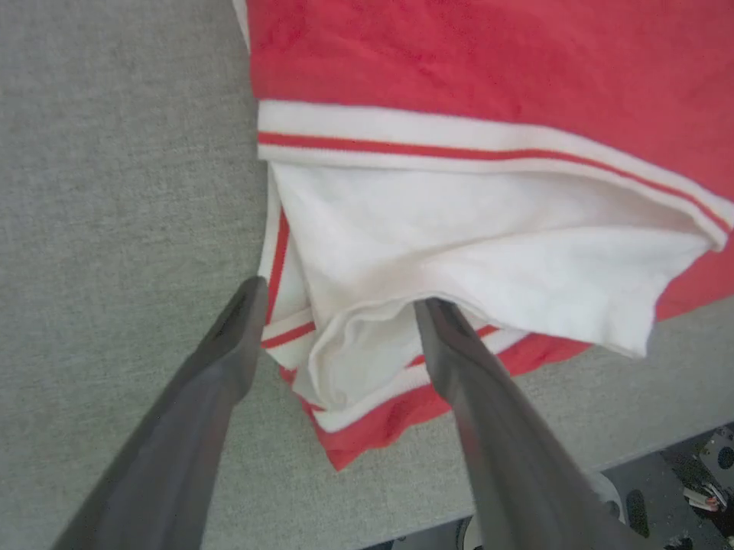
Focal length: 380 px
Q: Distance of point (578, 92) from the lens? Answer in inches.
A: 5.4 in
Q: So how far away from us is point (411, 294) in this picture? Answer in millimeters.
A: 106 mm
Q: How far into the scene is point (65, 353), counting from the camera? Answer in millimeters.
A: 115 mm
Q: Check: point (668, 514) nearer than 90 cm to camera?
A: Yes
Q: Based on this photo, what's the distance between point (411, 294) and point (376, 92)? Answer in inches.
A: 2.6 in
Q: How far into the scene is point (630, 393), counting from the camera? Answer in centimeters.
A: 17.5 cm
